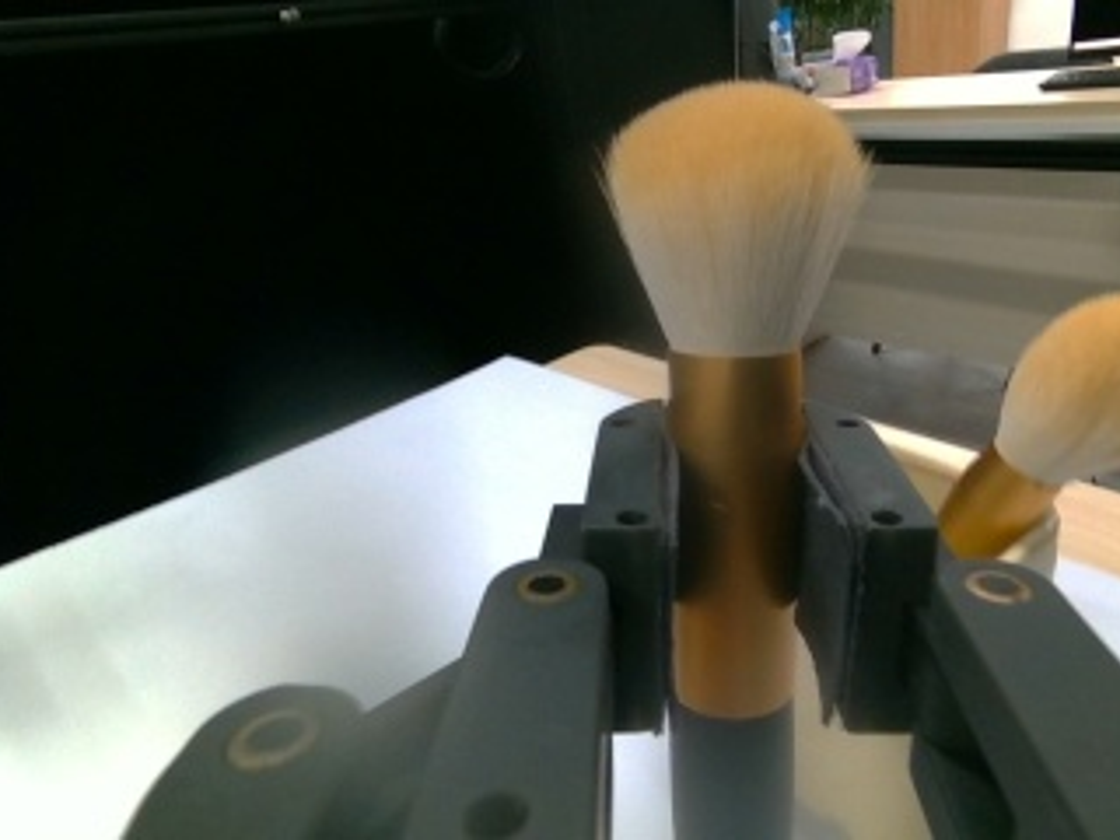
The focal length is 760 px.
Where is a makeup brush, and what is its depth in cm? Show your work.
Position in the image: (1104, 379)
Edges: (1019, 358), (1093, 472)
Size in the image = sqrt((1093 - 1019)**2 + (472 - 358)**2) = 136 px
Real size ~ 3.5 cm
Depth = focal length * real size / size in the image = 760 * 3.5 / 136 = 19.6 cm
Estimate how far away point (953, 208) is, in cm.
143.1
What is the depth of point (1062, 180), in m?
1.282
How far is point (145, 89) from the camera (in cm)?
109.0
